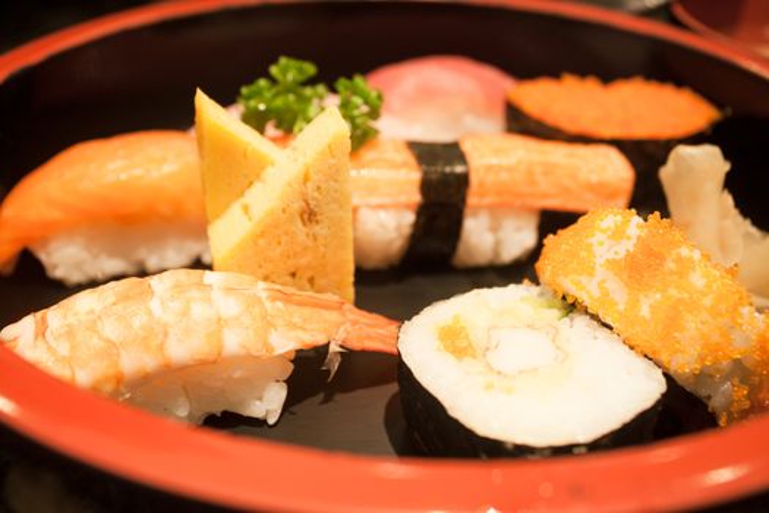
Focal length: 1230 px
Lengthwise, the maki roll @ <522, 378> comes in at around 2 inches.
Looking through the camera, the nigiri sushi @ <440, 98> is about 13 inches away.
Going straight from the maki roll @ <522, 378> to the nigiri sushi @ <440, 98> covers 5 inches.
